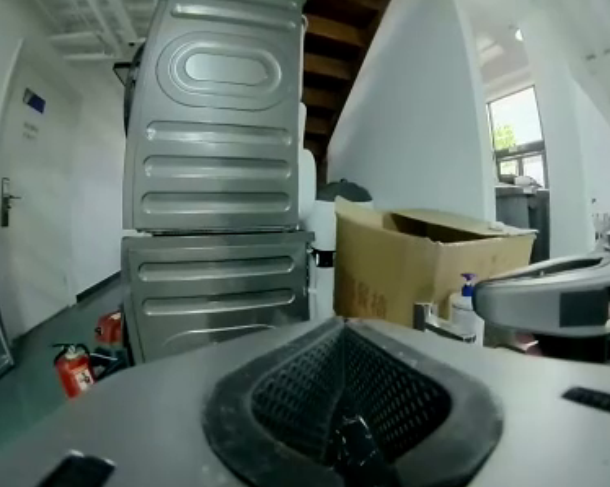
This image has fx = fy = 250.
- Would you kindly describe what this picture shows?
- A wide-angle indoor view shows stacked grey metal panels, an open cardboard box, a pump bottle and a fire extinguisher near a white door, with a wooden staircase behind and a dark mesh-textured gripper part in front.
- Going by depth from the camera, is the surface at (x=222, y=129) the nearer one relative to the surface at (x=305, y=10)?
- Yes
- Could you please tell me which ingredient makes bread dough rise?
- Yeast
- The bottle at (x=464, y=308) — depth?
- 50.3 centimetres
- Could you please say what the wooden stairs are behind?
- The tall grey metal panels
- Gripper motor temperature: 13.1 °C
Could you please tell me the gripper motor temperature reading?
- 13.1 °C
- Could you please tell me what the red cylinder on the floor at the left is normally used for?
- Putting out fires
